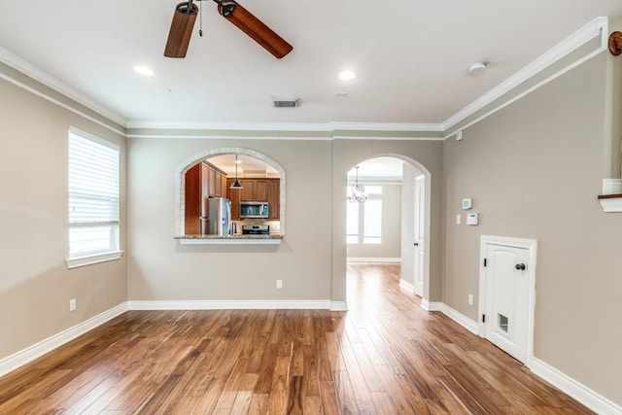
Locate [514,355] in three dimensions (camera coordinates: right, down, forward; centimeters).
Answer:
(194, 141, 278)

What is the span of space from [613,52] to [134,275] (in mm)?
5450

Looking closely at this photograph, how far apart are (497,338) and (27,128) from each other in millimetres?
5002

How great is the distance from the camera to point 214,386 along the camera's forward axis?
231cm

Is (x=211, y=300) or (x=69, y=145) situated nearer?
(x=69, y=145)

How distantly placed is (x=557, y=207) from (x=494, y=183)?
824 millimetres

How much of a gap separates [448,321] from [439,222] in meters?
1.34

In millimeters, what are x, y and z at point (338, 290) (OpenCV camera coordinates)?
(396, 1182, 4180)

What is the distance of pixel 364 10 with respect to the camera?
1905 mm

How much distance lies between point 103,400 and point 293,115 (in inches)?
133

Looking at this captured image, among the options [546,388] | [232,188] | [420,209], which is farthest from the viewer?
[232,188]

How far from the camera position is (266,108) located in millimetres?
3605

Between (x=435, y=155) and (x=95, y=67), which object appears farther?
(x=435, y=155)

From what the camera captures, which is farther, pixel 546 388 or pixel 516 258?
pixel 516 258

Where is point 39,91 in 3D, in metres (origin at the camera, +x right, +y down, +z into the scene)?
(-2.59, -1.10, 2.78)

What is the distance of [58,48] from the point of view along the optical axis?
2369 millimetres

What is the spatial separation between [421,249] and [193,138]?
4051 mm

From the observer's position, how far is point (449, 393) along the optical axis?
7.36ft

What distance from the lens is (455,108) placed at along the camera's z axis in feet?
11.7

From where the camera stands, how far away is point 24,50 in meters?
2.39

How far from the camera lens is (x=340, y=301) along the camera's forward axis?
4.18 metres

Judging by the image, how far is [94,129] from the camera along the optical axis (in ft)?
11.6

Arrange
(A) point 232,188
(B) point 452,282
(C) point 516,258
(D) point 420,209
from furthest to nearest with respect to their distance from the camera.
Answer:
(A) point 232,188 → (D) point 420,209 → (B) point 452,282 → (C) point 516,258
